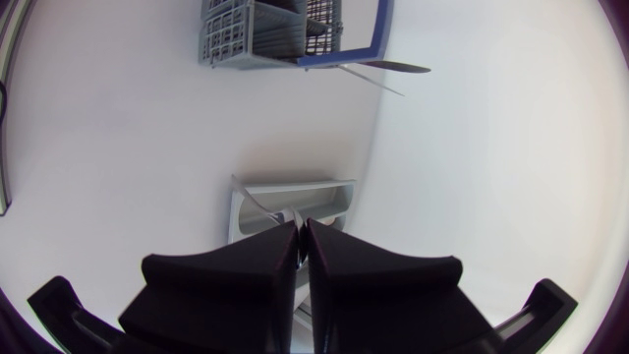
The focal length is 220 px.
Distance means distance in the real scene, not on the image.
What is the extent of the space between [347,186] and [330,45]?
0.38 m

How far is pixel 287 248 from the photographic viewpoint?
0.216 feet

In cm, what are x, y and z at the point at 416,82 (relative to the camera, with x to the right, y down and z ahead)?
(37.3, -28.1, 65.0)

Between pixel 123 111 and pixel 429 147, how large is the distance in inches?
29.65

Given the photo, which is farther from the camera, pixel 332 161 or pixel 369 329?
pixel 332 161

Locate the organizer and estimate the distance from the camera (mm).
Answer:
[285,189], 380 mm

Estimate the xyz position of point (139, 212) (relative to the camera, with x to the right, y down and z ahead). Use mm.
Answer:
(-215, 61, 226)

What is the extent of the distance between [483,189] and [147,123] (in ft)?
2.65

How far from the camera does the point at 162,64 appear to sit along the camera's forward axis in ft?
0.68

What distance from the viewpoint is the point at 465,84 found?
1.795 feet

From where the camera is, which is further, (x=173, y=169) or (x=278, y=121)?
(x=278, y=121)

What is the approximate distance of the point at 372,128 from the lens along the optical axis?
72.3cm

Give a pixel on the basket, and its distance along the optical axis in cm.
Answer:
(260, 35), 23.7 cm

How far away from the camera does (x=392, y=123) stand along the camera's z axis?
709 mm

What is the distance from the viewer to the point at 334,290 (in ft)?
0.13

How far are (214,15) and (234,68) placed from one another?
9.8 centimetres

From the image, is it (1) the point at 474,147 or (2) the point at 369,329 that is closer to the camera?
(2) the point at 369,329

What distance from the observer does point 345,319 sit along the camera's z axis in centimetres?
3.7

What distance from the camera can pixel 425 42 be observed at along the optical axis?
0.61 metres
